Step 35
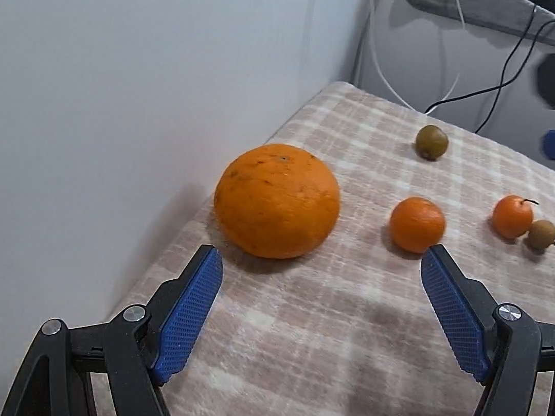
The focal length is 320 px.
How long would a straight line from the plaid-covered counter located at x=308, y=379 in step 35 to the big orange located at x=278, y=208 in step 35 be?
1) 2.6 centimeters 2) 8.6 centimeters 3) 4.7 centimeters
2
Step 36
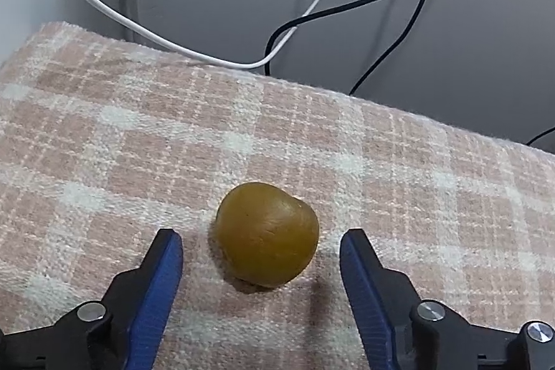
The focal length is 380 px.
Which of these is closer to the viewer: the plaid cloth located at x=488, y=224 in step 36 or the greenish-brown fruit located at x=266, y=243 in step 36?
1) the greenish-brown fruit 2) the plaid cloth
1
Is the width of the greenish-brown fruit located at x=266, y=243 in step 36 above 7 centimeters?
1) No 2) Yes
1
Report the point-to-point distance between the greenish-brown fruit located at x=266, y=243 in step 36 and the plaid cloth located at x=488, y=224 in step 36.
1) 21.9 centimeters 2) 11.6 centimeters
2
